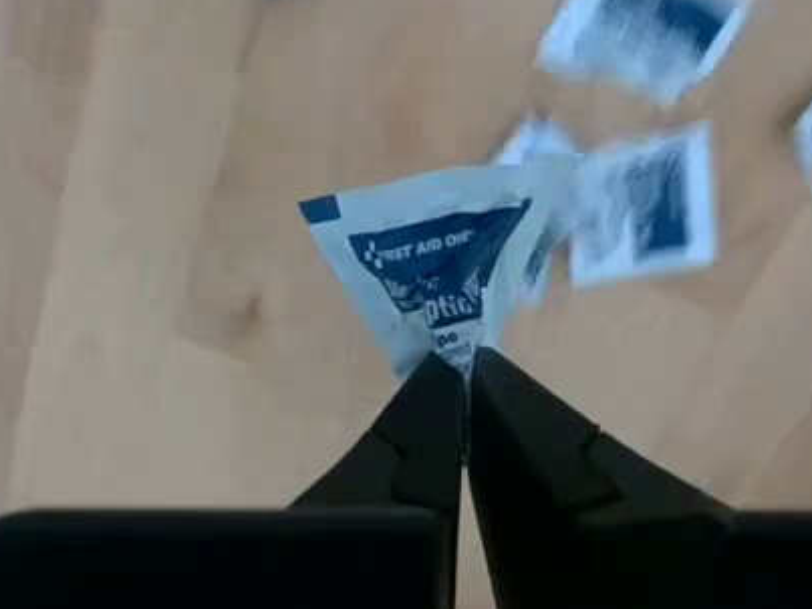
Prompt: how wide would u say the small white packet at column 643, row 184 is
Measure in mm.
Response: Roughly 45 mm.

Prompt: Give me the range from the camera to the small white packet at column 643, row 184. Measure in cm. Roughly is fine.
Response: Roughly 21 cm.

